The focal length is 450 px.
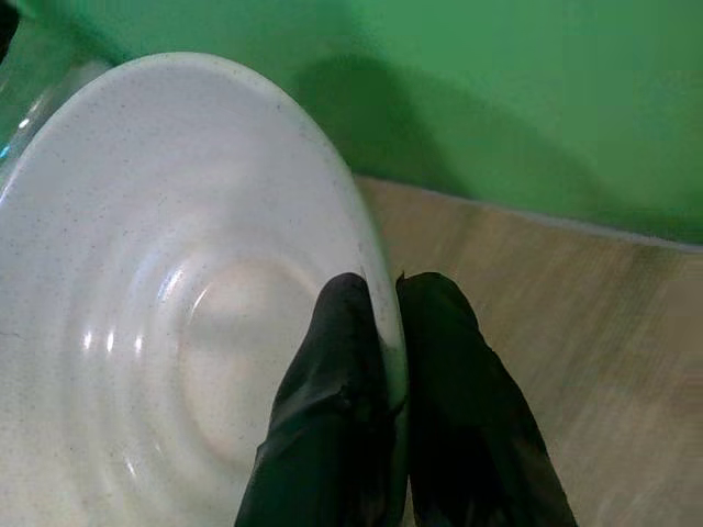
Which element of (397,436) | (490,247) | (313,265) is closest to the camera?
(397,436)

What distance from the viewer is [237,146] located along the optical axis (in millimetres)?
124

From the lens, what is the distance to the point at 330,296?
0.082m

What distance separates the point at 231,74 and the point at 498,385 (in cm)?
8.2

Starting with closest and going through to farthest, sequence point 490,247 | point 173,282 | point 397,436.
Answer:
1. point 397,436
2. point 173,282
3. point 490,247

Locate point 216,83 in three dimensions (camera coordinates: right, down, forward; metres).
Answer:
(-0.032, -0.041, 0.104)

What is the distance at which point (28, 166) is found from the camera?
5.62 inches

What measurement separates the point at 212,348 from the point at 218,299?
0.056ft

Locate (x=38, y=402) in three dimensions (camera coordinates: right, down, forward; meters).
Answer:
(-0.113, 0.052, 0.160)

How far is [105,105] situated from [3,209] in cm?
5.4

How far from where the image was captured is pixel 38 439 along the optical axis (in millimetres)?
157

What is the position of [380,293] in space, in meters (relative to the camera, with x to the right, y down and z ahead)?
(0.005, 0.005, 0.070)

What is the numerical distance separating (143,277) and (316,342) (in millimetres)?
112

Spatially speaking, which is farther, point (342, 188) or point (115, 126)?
point (115, 126)

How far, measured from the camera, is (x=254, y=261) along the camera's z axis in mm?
143

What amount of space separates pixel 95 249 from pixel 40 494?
0.085m

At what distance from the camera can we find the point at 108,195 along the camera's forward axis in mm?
150

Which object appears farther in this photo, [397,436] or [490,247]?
[490,247]

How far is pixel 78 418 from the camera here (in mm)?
161

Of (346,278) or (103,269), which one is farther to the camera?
(103,269)

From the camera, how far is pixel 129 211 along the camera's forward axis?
0.153 m

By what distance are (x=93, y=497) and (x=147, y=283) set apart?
0.246 ft

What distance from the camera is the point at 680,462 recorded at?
0.143 metres
